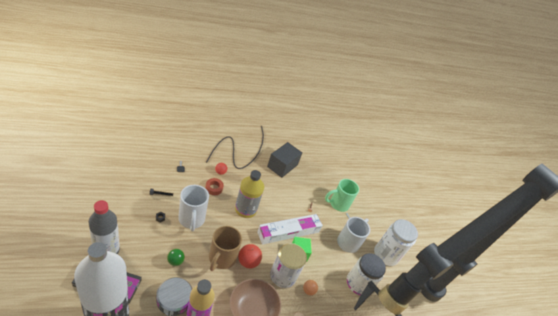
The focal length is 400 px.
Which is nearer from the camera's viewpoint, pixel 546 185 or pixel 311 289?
pixel 546 185

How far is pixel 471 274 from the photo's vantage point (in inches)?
48.77

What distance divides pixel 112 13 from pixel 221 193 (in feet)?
3.685

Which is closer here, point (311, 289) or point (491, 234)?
point (491, 234)

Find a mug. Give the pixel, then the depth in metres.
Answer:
(341, 197), 1.253 metres

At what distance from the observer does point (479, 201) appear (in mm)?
1488

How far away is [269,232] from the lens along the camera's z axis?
1127 mm

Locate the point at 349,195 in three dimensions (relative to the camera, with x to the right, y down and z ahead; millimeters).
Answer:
(219, 115, 1235)

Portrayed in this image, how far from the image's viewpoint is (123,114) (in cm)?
137.7

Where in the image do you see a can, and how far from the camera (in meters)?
(288, 265), 0.984 meters

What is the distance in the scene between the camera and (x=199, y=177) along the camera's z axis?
1258mm

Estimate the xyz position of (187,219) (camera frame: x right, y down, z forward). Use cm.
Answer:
(-25.0, 16.9, 109.1)

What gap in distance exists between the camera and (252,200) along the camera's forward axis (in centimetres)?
113.1

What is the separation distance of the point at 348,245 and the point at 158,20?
4.499 ft

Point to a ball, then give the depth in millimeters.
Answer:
(221, 168), 1259 millimeters

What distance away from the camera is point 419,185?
1.475 meters

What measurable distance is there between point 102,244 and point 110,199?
465 mm

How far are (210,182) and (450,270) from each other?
725mm

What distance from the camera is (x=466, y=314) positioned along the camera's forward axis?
1.133 m

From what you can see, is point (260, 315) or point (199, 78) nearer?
point (260, 315)
